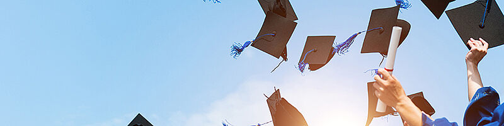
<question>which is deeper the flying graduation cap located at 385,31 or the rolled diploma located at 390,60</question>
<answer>the flying graduation cap</answer>
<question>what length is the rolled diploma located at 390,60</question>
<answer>approx. 33 cm</answer>
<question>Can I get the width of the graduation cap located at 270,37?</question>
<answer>approx. 23 cm</answer>
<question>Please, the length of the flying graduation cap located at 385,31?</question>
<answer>approx. 31 cm</answer>
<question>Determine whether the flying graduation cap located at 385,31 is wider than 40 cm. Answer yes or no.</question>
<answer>no</answer>
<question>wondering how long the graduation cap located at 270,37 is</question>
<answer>approx. 39 cm</answer>
